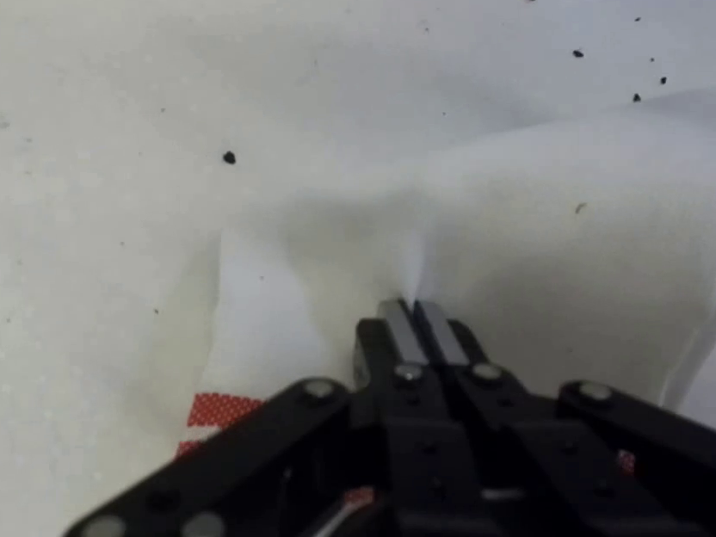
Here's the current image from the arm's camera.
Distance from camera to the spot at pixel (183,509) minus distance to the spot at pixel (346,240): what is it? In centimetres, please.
-8.0 cm.
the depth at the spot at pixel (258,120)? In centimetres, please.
23.7 cm.
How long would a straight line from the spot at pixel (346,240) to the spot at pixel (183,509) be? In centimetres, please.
9.3 cm.
